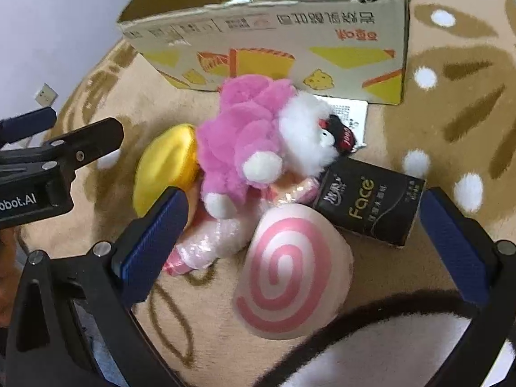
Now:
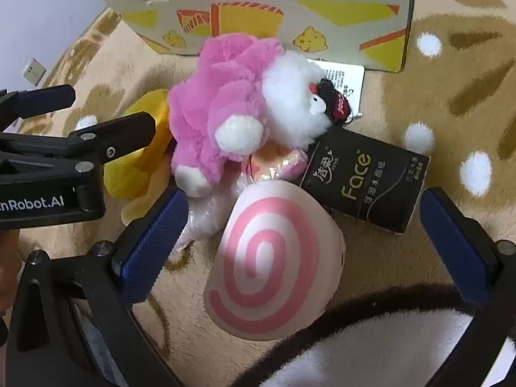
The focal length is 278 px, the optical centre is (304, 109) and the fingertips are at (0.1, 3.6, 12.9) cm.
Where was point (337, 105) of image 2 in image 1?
[344, 138]
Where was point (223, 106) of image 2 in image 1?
[248, 143]
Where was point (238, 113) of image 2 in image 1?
[262, 149]
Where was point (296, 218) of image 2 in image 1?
[311, 234]
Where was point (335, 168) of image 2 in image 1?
[343, 192]
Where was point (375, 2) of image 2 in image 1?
[373, 48]
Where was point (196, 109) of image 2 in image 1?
[222, 145]
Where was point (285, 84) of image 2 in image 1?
[299, 122]
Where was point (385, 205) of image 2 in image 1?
[387, 222]
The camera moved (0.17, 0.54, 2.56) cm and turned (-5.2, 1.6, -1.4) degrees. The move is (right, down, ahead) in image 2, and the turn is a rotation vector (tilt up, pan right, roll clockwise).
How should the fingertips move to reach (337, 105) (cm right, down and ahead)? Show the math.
Match in image 1: (344, 138)
Lens distortion: small
Without the rotation = (344, 138) rotated by (5.2, -1.6, 1.4) degrees = (335, 113)
Disparity in y = 113 − 105 = 8 px, too small to triangulate
Depth by eye ≈ 16.7 cm
Right of the camera = (x − centre x) × depth ÷ focal length = (337 − 304) × 16.7 ÷ 278 = 2.0 cm
Down from the camera = (y − centre y) × depth ÷ focal length = (105 − 109) × 16.7 ÷ 278 = -0.2 cm
Offset = (right, down, depth) − fingertips = (2.0, -0.2, 16.7) − (0.1, 3.6, 12.9) = (1.9, -3.8, 3.8) cm
Would the fingertips close on that exact spot? no
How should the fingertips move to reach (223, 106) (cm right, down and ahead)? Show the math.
Match in image 1: (248, 143)
Lens distortion: too large to triangulate
Depth by eye ≈ 12.3 cm
Right of the camera = (x − centre x) × depth ÷ focal length = (223 − 304) × 12.3 ÷ 278 = -3.6 cm
Down from the camera = (y − centre y) × depth ÷ focal length = (106 − 109) × 12.3 ÷ 278 = -0.1 cm
Offset = (right, down, depth) − fingertips = (-3.6, -0.1, 12.3) − (0.1, 3.6, 12.9) = (-3.7, -3.7, -0.6) cm
Would the fingertips close on that exact spot? no
